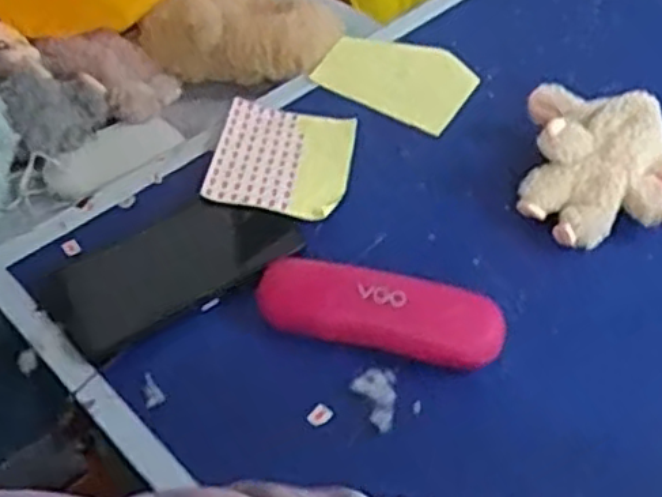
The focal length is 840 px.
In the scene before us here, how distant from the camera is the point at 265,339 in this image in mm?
523

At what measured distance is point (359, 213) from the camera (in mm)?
599

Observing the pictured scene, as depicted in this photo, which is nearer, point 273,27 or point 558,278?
point 558,278

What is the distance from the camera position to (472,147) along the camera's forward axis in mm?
667

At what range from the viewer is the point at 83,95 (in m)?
0.643

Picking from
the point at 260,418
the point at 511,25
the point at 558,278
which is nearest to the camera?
the point at 260,418

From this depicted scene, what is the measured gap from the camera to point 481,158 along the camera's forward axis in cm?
65.7

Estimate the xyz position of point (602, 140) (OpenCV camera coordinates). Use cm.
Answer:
(18.9, -7.5, 60.1)

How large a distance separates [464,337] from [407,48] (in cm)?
29.9

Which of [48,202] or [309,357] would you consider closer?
[309,357]

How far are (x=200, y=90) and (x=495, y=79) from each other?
0.828 feet

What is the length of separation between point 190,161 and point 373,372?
0.220 m

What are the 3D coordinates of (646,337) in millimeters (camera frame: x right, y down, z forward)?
(201, 56, 553)

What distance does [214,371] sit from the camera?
0.509 meters

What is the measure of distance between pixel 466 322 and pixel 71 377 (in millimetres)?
241

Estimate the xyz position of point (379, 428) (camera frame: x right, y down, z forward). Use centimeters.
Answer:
(2.9, 10.5, 49.9)

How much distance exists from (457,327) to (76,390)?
0.231 meters

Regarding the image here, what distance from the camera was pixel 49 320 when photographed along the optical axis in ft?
1.707

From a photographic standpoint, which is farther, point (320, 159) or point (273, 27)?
point (273, 27)

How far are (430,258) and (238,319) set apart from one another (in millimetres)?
146

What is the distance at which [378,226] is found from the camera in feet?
1.959

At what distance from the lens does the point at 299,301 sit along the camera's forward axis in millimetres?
521

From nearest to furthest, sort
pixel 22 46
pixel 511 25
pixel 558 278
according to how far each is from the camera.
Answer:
pixel 558 278
pixel 22 46
pixel 511 25
